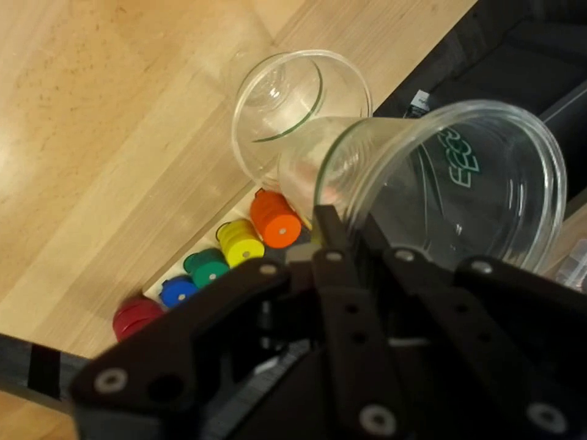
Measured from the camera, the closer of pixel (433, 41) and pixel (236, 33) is pixel (236, 33).
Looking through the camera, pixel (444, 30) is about 40.7cm away.
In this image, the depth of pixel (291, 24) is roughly 35.6cm.
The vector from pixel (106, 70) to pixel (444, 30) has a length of 28.9cm.
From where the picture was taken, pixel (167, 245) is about 41.9cm away.
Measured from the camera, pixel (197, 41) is 33.7cm away.
